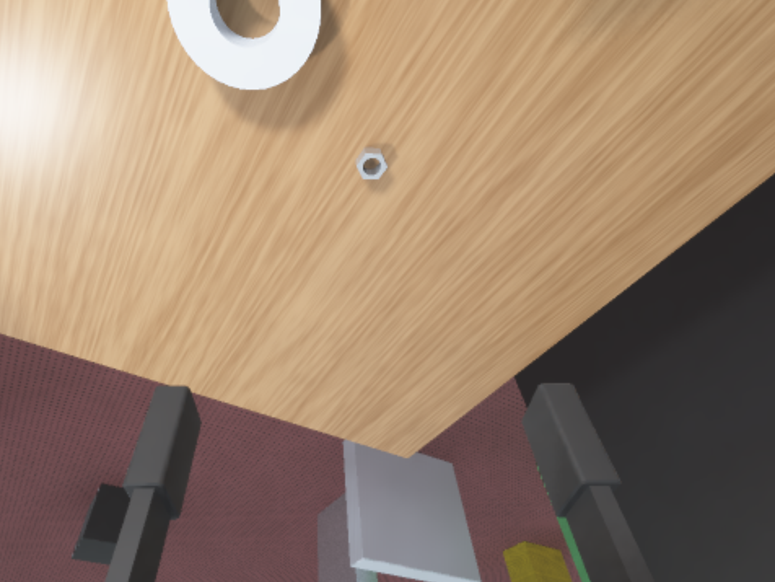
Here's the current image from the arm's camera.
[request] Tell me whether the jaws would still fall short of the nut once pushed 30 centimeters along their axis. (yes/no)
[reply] no
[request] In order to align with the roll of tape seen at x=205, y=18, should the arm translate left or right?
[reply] For the roll of tape, it's left.
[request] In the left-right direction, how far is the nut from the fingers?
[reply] Looks like 1.8 centimeters right.
